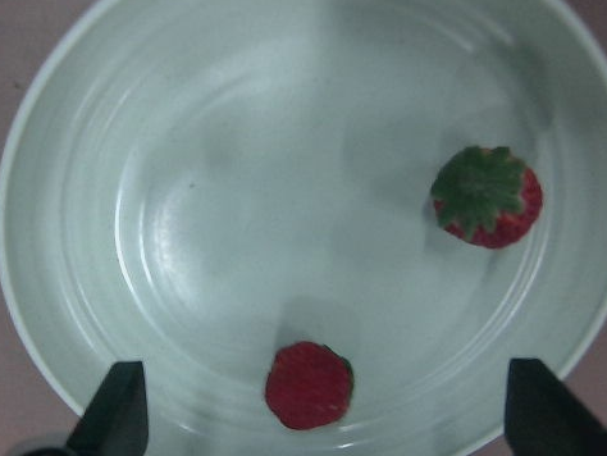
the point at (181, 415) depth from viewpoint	22.4 cm.
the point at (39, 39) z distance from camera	17.4 cm.
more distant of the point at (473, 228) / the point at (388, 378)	The point at (388, 378).
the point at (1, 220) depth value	17.1 cm.
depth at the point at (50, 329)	19.5 cm.
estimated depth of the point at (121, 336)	21.0 cm.
